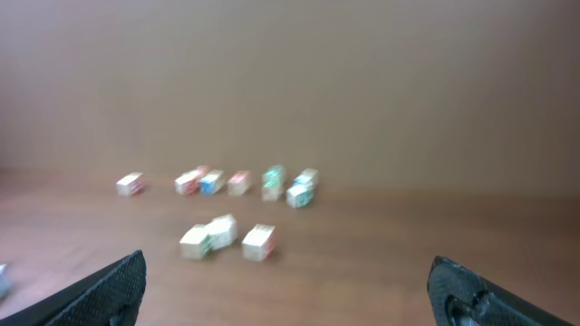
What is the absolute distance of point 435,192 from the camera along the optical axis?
591mm

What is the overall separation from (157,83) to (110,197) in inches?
10.35

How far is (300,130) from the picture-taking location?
0.61m

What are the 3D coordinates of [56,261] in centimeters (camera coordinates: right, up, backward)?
(-33.8, -14.5, -42.6)

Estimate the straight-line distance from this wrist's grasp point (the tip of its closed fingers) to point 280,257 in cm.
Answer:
34.1

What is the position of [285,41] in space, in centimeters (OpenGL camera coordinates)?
(-0.2, 22.9, -55.4)

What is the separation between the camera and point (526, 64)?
1.612ft

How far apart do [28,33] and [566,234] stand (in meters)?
1.10

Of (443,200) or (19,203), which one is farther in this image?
(19,203)

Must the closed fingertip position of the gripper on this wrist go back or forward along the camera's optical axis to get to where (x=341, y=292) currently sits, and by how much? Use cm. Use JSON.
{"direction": "forward", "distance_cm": 26.1}

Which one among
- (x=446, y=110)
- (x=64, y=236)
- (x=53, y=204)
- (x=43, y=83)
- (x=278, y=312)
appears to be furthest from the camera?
(x=43, y=83)

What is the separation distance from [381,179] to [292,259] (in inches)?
11.66

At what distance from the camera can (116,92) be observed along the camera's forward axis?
0.67m

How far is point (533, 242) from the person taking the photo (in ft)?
1.42

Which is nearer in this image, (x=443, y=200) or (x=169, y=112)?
(x=443, y=200)

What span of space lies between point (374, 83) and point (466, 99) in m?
0.17

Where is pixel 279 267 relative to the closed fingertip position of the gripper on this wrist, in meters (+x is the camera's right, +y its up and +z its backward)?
(-0.010, -0.109, -0.305)

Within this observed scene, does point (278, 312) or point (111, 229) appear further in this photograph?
point (111, 229)

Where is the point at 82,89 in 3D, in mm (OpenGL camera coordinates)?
(-476, 171, -678)

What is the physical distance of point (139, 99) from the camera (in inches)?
25.97

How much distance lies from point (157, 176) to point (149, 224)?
23.1 cm

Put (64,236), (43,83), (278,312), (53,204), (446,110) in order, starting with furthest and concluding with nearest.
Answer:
(43,83) > (53,204) > (446,110) > (64,236) > (278,312)

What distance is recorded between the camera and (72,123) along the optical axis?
719 millimetres

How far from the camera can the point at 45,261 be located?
0.43 m

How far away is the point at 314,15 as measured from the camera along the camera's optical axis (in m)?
0.53

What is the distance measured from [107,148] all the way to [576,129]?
3.219ft

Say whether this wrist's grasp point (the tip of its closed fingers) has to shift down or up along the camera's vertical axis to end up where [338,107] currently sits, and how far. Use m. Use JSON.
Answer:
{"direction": "up", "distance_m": 0.143}
